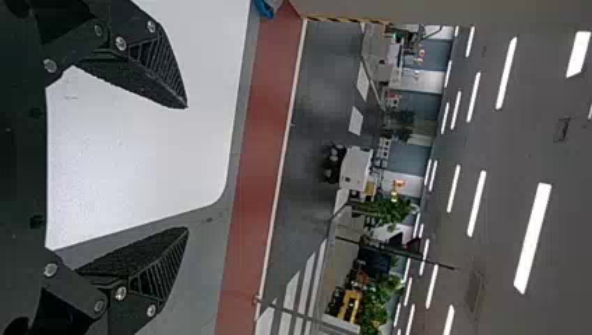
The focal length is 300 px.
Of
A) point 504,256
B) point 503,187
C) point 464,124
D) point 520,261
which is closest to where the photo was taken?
point 520,261

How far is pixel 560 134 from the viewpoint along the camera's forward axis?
3.210 metres

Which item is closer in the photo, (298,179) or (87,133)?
(87,133)

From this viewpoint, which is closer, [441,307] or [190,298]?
[190,298]

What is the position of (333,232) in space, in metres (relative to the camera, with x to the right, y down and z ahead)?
(0.698, 1.425, 6.528)

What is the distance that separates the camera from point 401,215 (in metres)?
8.758

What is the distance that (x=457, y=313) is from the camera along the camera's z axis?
5454 millimetres

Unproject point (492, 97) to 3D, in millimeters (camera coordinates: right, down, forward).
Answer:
(3945, -1426, 6191)

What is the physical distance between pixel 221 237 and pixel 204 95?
190.1cm

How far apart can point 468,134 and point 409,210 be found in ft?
9.254

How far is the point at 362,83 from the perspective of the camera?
7.077 metres

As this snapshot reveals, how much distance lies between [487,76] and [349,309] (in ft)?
21.945

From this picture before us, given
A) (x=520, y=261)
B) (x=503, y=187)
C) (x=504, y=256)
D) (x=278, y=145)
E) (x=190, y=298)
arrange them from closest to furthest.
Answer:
(x=190, y=298)
(x=278, y=145)
(x=520, y=261)
(x=504, y=256)
(x=503, y=187)

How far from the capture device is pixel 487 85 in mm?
6719

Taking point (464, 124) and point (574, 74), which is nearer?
point (574, 74)

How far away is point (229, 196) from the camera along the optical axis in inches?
85.81

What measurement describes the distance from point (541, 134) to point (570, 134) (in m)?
0.666

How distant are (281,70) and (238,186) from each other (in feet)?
3.569

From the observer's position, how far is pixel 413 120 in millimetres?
13339

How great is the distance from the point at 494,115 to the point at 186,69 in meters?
6.689

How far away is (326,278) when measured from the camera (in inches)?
265.32

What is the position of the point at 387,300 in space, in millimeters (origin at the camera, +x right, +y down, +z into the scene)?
(3141, 4870, 10906)

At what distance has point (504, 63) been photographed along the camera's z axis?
231.65 inches
